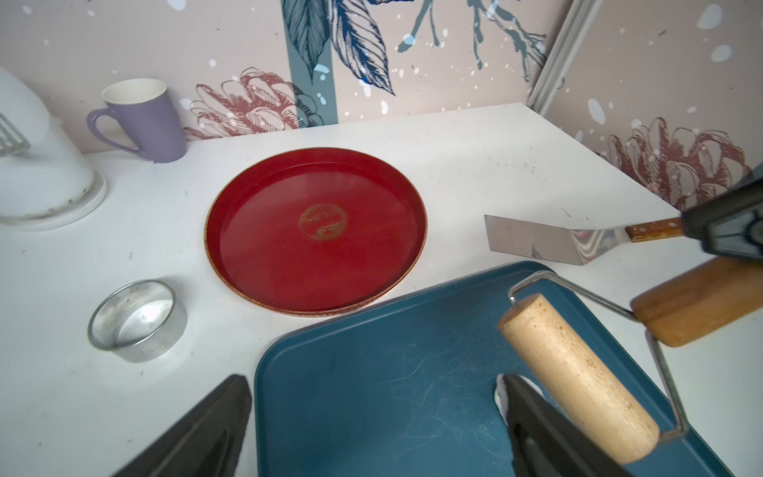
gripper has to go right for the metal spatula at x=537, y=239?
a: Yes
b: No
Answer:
a
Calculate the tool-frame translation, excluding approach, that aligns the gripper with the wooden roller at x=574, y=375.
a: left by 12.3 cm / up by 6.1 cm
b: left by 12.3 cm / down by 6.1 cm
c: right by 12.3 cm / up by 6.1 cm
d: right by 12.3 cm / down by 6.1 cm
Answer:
d
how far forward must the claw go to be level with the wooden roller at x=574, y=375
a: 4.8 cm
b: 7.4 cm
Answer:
a
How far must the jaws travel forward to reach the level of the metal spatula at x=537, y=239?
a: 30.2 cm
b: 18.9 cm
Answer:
a
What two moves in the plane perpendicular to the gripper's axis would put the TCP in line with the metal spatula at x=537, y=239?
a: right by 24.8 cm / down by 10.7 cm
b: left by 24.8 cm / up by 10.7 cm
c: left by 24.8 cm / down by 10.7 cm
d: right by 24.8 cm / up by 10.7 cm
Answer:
a
